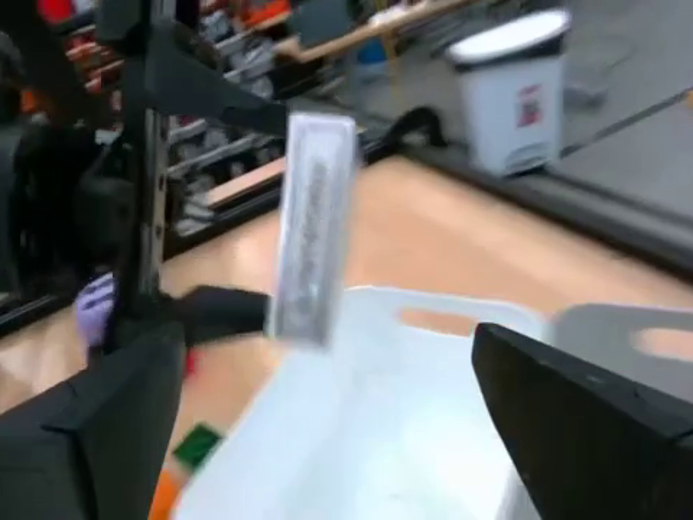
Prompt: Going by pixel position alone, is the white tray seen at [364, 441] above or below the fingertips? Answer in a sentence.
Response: In the picture, the white tray seen at [364, 441] is below the fingertips.

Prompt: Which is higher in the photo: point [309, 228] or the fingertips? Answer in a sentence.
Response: In the photo, point [309, 228] appears higher than the fingertips.

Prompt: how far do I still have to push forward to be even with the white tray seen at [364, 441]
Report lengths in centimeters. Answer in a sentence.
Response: In the pointing direction, the distance still to close between the jaws and the white tray seen at [364, 441] is 16 cm.

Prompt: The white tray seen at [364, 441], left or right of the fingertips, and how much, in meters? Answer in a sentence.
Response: Taken left-right from the claw, the white tray seen at [364, 441] is located 0.04 m to the right.

